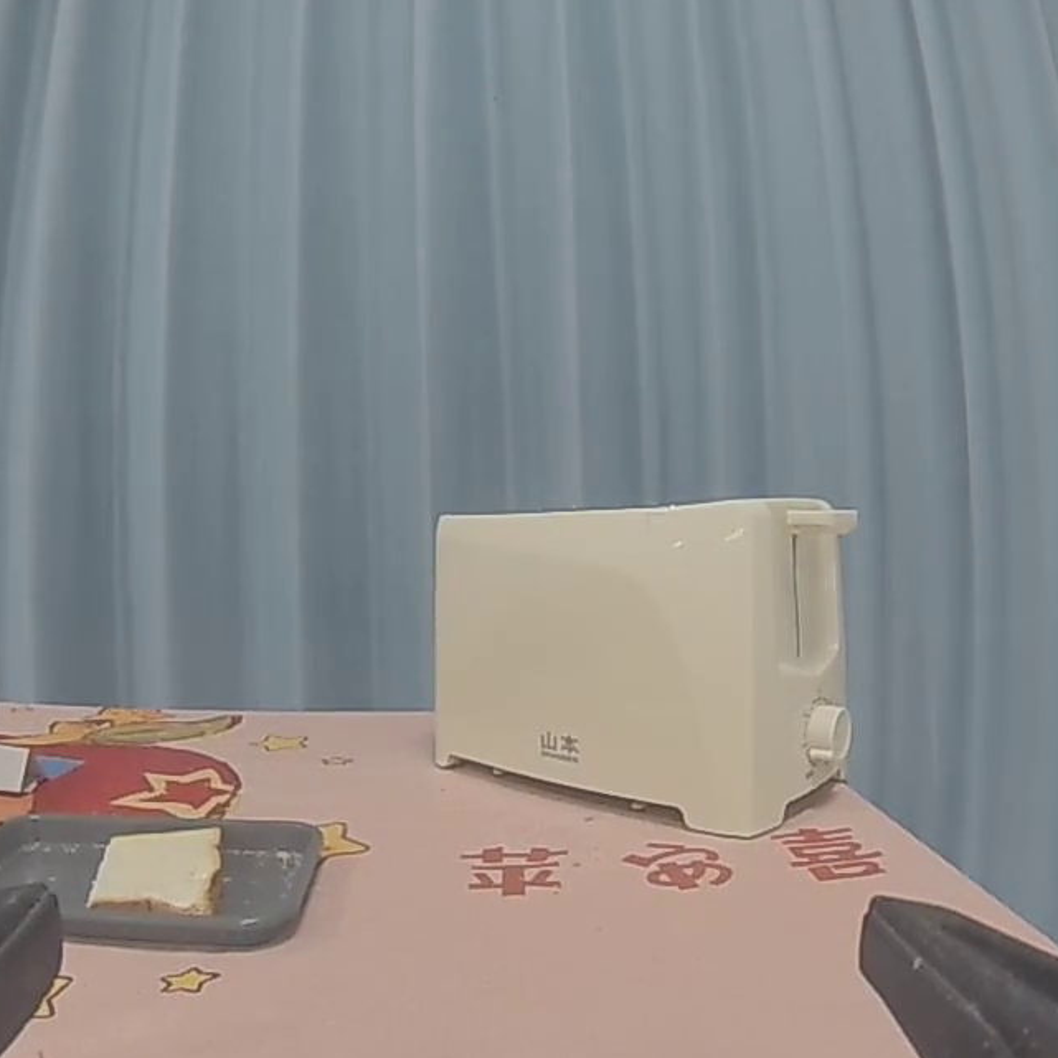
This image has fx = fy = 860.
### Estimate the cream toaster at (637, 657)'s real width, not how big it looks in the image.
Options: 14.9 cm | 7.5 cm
14.9 cm

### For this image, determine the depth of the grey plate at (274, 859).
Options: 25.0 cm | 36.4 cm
36.4 cm

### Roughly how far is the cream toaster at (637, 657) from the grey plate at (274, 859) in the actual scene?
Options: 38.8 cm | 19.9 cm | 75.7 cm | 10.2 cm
19.9 cm

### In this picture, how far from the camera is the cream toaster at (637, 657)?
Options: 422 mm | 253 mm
422 mm

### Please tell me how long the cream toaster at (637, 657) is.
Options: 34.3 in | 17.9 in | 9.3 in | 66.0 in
9.3 in

